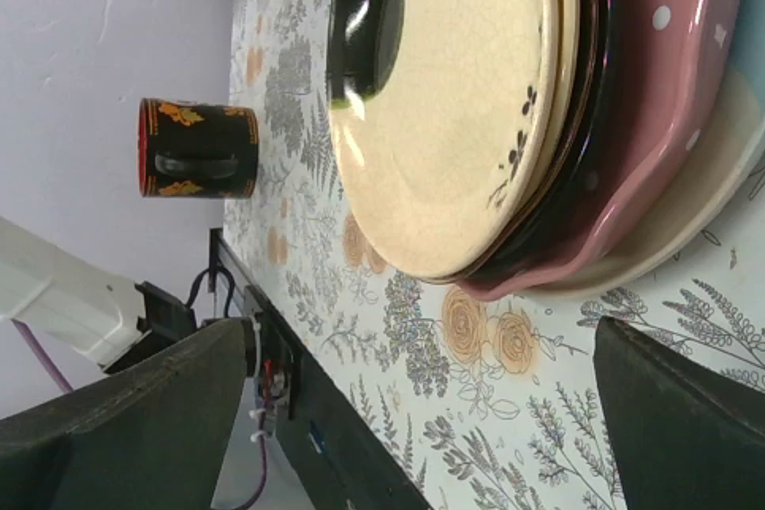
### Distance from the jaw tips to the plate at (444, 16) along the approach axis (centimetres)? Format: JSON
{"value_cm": 13}

